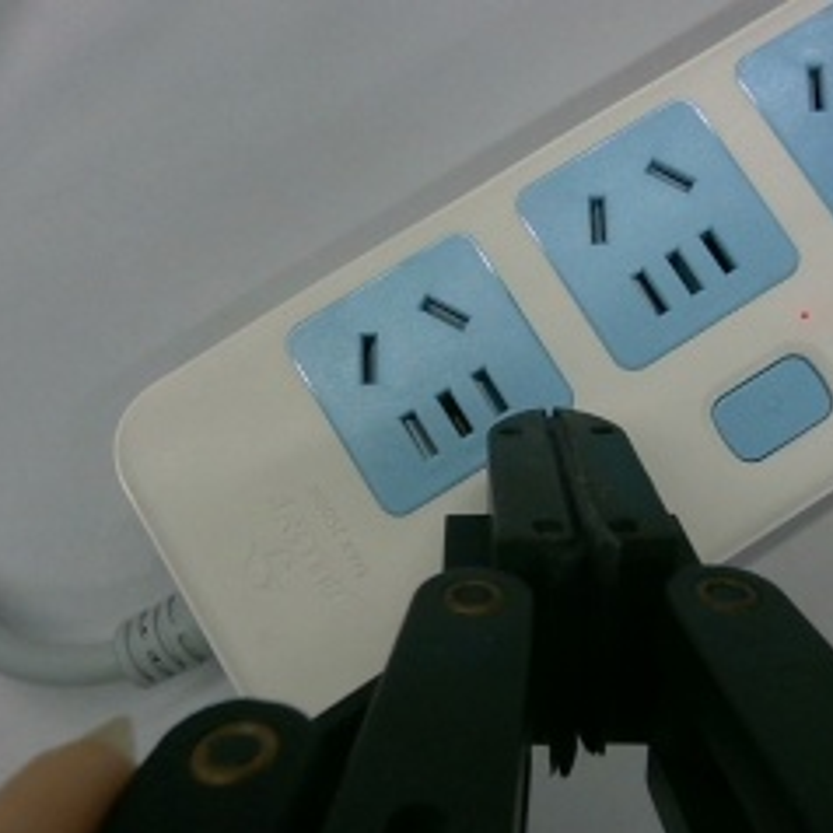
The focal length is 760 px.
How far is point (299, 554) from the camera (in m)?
0.12
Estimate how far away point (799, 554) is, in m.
0.14
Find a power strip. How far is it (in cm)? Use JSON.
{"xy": [796, 250], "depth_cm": 12.0}
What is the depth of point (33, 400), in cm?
14.8
